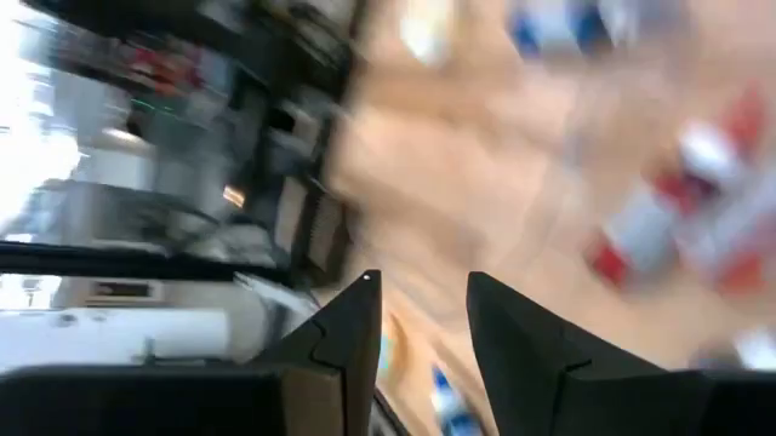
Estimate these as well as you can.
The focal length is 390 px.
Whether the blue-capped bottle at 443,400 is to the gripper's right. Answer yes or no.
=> yes
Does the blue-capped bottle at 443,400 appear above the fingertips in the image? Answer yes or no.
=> no
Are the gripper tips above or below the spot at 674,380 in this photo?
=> above
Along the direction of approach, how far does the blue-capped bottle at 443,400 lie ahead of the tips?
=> about 173 mm
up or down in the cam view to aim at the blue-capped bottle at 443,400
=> down
